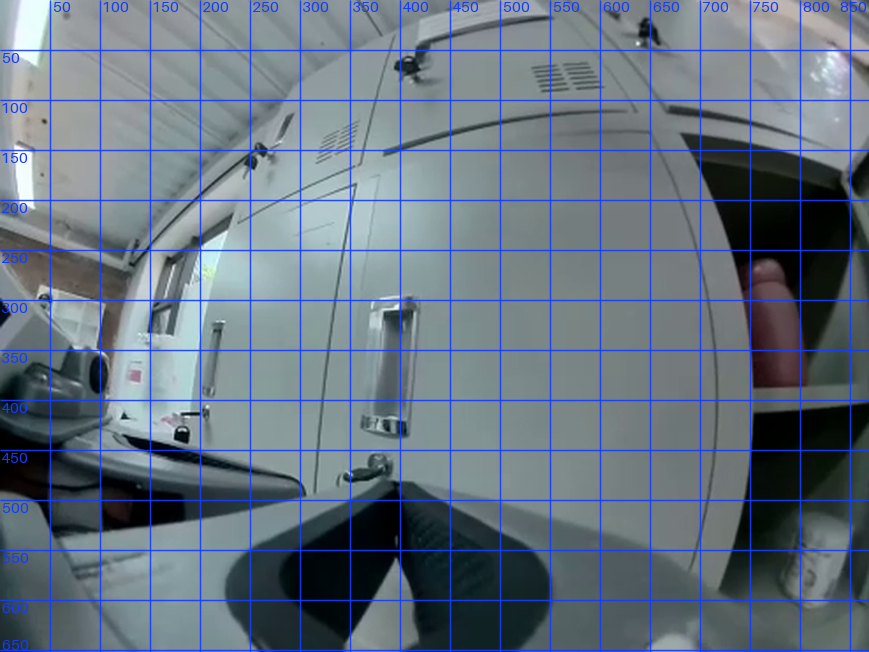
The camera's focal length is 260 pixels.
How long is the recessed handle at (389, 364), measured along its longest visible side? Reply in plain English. Around 108 mm, longest side.
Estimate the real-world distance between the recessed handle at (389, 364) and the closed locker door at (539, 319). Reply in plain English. It's about 112 mm.
